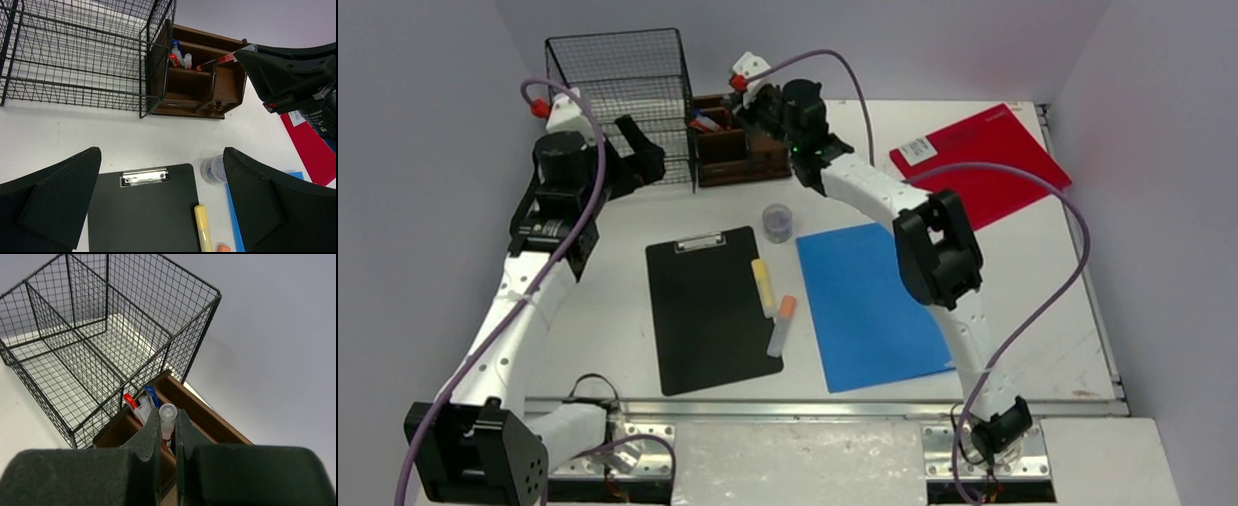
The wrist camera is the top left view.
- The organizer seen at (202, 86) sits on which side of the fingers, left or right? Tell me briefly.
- Looks like right.
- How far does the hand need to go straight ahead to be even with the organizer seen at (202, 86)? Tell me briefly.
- Looks like 262 mm.
